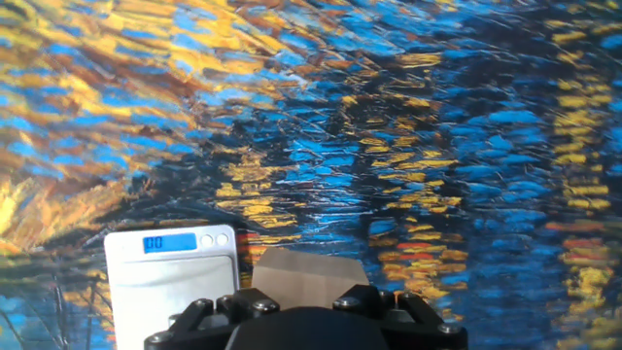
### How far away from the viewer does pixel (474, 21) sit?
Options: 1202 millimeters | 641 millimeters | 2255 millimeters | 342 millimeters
342 millimeters

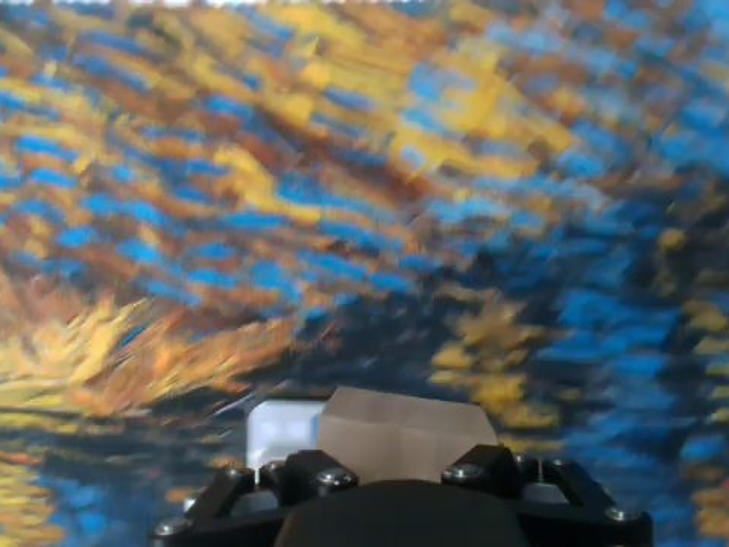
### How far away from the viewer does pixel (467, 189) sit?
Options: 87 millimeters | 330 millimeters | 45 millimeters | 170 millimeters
330 millimeters

